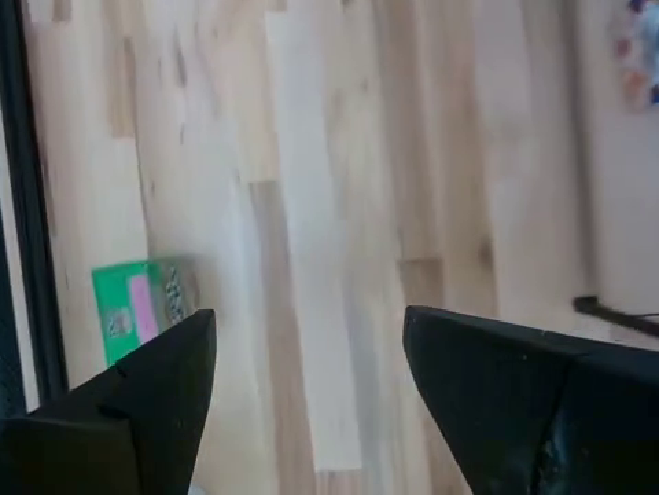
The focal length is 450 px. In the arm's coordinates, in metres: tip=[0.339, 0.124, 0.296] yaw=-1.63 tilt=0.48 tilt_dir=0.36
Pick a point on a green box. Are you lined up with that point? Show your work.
Green box: pixel (137, 312)
Going straight down, the gripper lands at: (349, 301)
Gap right in the picture ≈ -0.134 m
Gap up in the picture ≈ -0.005 m
Picture right, in the arm's axes = (cos(yaw), sin(yaw)) = (cos(-1.63), sin(-1.63)) = (-0.059, -0.998)
Picture up, in the arm's axes = (-sin(yaw), cos(yaw)) = (0.998, -0.059)
Move = gap right · picture right + gap up · picture up = -0.134 · (-0.059, -0.998) + (-0.005) · (0.998, -0.059) = (0.003, 0.134) m
Target = tip + move = (0.339, 0.124) + (0.003, 0.134) = (0.342, 0.258) m
Length of the move = √(0.003² + 0.134²) = 0.134 m
Lined up (within 0.02 m)? 0.134 ≥ 0.02, so no
